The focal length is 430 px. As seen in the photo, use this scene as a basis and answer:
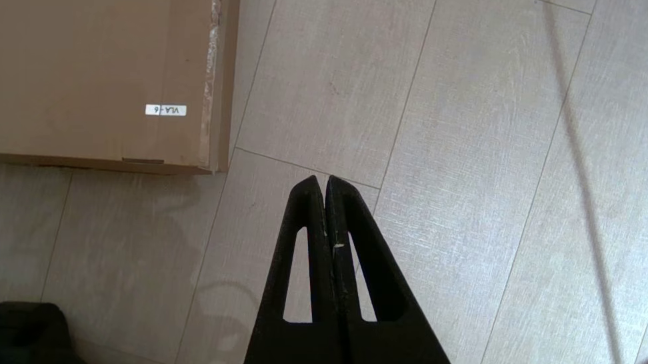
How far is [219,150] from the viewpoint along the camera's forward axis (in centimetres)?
49.0

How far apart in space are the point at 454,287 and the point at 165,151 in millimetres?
401

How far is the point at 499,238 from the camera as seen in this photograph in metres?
0.577

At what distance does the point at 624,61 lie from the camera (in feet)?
1.921

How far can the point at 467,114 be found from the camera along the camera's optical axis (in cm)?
57.4

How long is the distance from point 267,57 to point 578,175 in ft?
1.411

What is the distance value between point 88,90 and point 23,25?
9.5 centimetres

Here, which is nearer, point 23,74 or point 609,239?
point 23,74

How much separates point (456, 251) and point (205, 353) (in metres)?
0.356

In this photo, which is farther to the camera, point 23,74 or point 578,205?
point 578,205

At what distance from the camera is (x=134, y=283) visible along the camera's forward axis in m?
0.530

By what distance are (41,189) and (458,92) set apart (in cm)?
54.8

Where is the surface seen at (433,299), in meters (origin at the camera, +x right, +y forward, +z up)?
(0.142, 0.571, -0.156)

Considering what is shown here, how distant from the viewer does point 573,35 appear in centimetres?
58.3

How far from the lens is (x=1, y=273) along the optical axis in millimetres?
514

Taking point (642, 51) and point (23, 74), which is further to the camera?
point (642, 51)

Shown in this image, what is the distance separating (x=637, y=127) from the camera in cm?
58.7

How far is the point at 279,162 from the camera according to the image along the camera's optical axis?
0.552 metres

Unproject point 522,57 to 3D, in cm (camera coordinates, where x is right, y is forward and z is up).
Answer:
(25.2, 57.8, 15.8)

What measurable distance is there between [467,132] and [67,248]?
1.761ft

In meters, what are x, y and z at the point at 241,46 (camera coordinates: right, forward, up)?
(-0.107, 0.555, 0.174)
